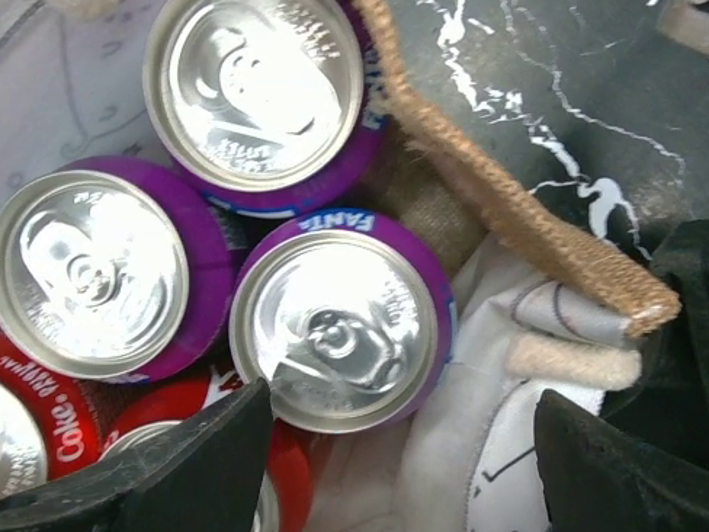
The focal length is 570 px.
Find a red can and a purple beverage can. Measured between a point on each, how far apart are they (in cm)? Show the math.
Red can: at (60, 403), depth ≈ 16.1 cm
Purple beverage can: at (345, 310), depth ≈ 14.7 cm
Gap across the image ≈ 8.7 cm
Depth gap = 16.1 - 14.7 = 1.4 cm
Total distance = √(gap across the image² + depth gap²) = √(8.7² + 1.4²) = 8.8 cm
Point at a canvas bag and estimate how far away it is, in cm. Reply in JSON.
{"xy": [47, 92], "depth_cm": 14.5}
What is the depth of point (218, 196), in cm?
15.2
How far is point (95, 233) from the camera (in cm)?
14.5
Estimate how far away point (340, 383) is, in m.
0.150
